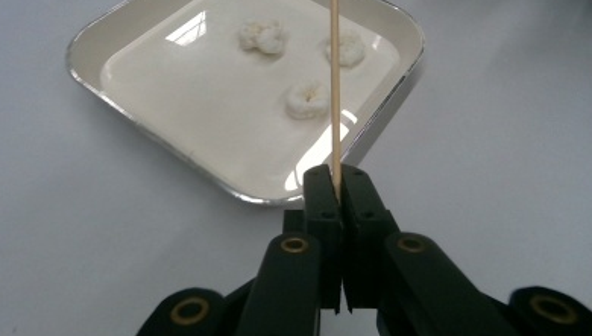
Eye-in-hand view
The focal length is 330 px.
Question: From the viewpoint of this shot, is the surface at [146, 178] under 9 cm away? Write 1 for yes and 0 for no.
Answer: 0

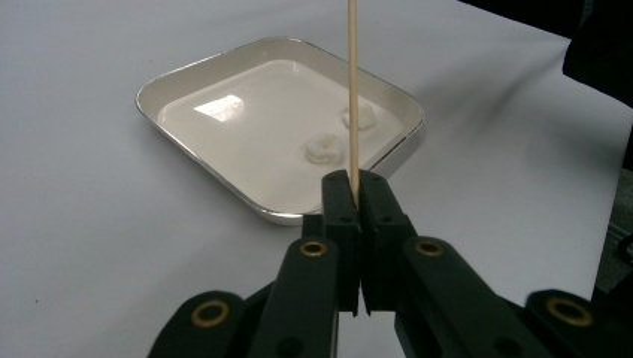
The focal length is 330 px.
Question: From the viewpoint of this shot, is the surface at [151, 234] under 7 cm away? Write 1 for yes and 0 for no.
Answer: 0

